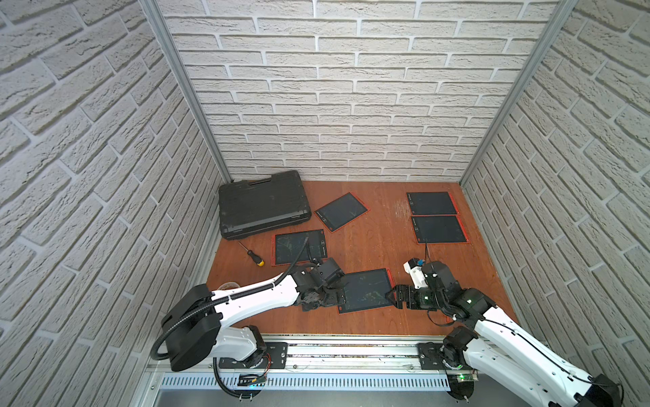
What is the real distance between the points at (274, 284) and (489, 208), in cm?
98.3
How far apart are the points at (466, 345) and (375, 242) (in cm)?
47.0
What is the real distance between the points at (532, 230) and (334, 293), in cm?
70.3
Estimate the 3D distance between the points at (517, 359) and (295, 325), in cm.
60.0
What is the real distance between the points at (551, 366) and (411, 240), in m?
0.602
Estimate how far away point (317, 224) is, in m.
1.070
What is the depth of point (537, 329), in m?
0.825
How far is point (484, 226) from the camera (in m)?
1.112
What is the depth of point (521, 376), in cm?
53.2
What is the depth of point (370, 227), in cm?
107.1
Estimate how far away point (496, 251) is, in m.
1.021
